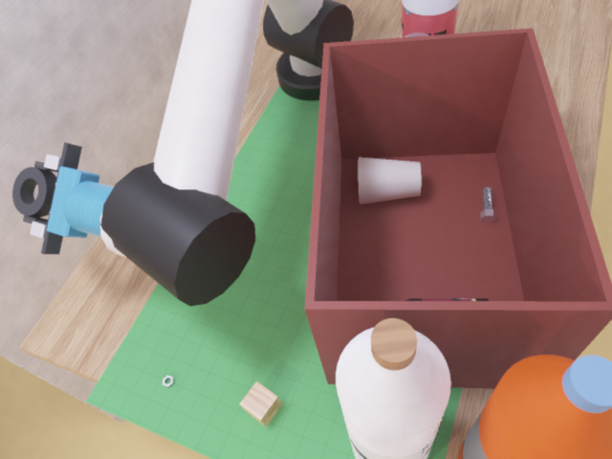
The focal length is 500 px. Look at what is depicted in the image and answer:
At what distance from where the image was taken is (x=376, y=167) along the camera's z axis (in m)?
0.721

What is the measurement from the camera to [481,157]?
2.598ft

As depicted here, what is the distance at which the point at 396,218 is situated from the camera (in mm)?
748

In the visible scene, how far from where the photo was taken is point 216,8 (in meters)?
0.557

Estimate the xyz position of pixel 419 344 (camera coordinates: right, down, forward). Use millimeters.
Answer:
(81, 83, 359)

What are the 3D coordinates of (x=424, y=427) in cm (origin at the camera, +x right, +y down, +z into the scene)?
(8.6, 14.4, 36.3)

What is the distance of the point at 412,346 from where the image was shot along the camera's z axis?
1.050 feet

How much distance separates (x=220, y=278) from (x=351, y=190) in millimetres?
334

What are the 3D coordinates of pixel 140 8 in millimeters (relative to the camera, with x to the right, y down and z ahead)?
(-317, -423, 955)

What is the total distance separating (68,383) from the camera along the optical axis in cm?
102.4

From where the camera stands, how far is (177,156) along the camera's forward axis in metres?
0.505

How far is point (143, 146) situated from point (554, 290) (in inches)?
33.15

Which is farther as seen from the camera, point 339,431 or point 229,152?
point 339,431

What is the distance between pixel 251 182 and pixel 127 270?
0.239m

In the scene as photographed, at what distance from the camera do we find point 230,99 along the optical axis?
0.541 m

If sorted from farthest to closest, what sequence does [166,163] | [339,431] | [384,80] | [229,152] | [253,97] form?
[253,97], [384,80], [339,431], [229,152], [166,163]

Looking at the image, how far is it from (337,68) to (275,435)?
1.569 ft

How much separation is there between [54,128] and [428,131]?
61.4cm

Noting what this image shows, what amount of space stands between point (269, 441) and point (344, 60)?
49.2cm

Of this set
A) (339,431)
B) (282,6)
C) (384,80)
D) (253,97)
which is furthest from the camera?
(253,97)

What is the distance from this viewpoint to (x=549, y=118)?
542 millimetres

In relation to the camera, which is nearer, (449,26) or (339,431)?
(339,431)

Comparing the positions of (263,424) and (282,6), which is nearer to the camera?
(263,424)
